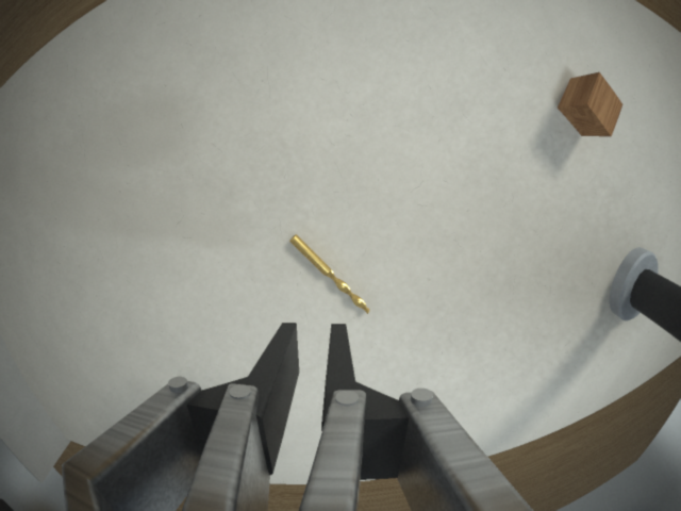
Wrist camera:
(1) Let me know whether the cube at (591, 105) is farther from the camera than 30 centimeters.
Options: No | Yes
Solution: No
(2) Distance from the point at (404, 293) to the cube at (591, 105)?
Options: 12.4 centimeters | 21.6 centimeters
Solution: 21.6 centimeters
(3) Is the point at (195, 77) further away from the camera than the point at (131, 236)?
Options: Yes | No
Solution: No
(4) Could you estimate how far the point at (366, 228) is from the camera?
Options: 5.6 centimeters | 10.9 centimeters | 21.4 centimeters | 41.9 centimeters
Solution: 21.4 centimeters
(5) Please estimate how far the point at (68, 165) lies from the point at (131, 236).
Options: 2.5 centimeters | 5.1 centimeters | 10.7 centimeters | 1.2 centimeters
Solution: 10.7 centimeters
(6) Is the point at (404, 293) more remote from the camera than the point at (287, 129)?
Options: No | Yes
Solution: Yes
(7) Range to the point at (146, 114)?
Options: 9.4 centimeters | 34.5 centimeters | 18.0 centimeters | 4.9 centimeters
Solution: 18.0 centimeters
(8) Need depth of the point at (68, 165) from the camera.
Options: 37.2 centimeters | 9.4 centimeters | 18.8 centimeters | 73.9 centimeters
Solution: 18.8 centimeters
